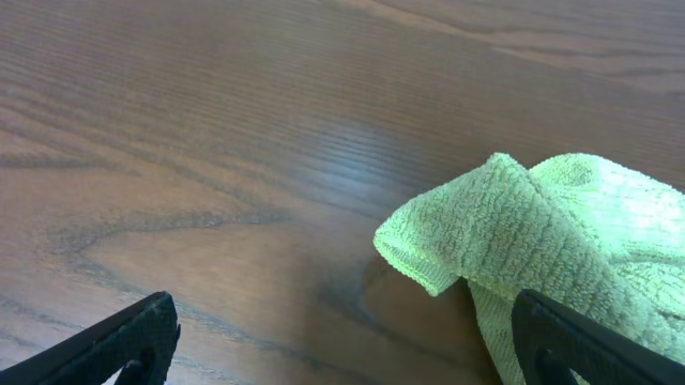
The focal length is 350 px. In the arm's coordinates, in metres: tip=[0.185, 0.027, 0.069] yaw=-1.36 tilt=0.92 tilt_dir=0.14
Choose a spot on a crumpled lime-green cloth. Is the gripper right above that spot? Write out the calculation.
Crumpled lime-green cloth: pixel (535, 235)
Where the gripper would land: (322, 342)
Error right in the picture ~ 0.073 m
Error up in the picture ~ 0.031 m
Picture right, in the arm's axes = (cos(yaw), sin(yaw)) = (cos(-1.36), sin(-1.36)) = (0.209, -0.978)
Picture up, in the arm's axes = (-sin(yaw), cos(yaw)) = (0.978, 0.209)
Move = error right * picture right + error up * picture up = 0.073 * (0.209, -0.978) + 0.031 * (0.978, 0.209) = (0.046, -0.065) m
Target = tip + move = (0.185, 0.027) + (0.046, -0.065) = (0.231, -0.038) m
Distance to move = sqrt(0.046**2 + (-0.065)**2) = 0.080 m
Lined up (within 0.02 m)? 0.080 >= 0.02, so no
